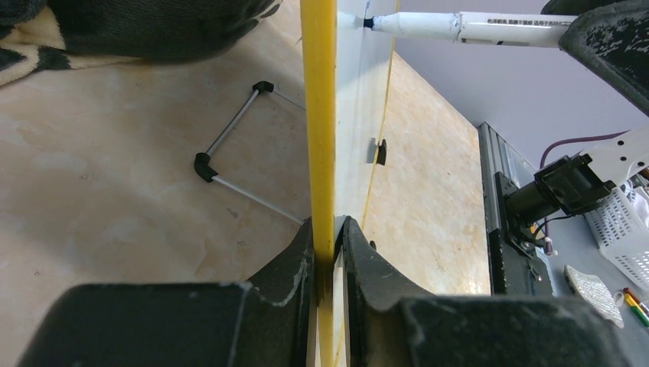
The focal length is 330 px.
the surface at (146,241)/the surface at (570,280) farther from lens ... surface at (570,280)
the surface at (625,202) range from camera (cm) ... 80.3
the surface at (421,86) depth from viewpoint (cm) ... 71.5
distance from the surface at (570,280) to the surface at (625,202) (cm) ... 42.3
lens-to-surface at (335,250) distance (cm) ... 11.2
